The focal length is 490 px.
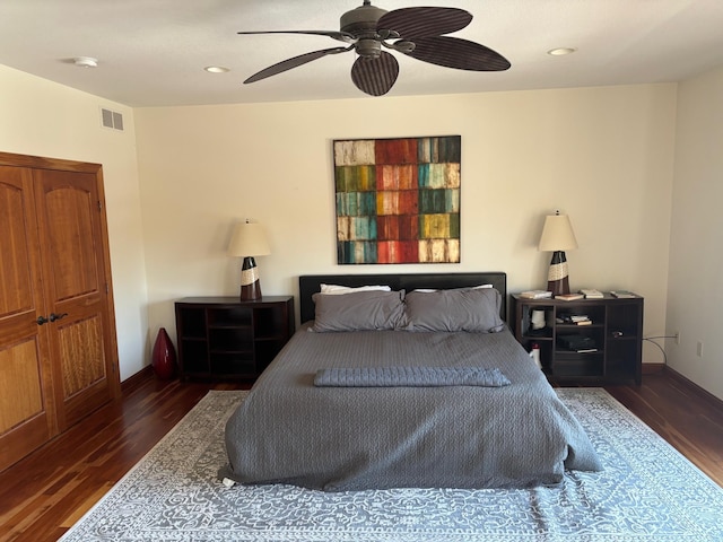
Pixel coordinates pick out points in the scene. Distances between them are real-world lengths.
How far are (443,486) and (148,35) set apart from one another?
2910mm

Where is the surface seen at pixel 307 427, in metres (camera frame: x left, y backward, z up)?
(0.29, -2.63, -0.84)

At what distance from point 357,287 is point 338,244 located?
0.43 metres

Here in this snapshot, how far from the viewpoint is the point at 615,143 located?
4219 mm

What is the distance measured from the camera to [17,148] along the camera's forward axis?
319 cm

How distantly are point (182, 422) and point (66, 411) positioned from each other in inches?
32.6

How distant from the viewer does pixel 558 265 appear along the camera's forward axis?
4137 millimetres

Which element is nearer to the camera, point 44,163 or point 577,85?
point 44,163

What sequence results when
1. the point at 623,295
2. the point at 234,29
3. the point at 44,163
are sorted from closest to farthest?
the point at 234,29
the point at 44,163
the point at 623,295

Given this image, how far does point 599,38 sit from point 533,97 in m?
1.33

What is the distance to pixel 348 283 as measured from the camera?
4457 millimetres

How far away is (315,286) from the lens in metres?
4.50

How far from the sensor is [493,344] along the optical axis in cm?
344

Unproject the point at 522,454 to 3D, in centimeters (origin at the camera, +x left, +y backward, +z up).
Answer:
(-84, -257, -96)

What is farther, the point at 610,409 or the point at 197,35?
the point at 610,409

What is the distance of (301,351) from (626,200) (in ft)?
10.1

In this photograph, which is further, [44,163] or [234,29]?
[44,163]

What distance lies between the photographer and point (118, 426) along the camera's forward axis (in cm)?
359

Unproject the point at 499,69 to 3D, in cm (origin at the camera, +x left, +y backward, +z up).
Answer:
(-62, -219, 90)

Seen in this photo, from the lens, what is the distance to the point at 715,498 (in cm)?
250

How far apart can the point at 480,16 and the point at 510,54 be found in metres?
0.76

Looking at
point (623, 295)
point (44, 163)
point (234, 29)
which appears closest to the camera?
point (234, 29)

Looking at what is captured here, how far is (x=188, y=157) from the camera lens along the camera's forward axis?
455 cm
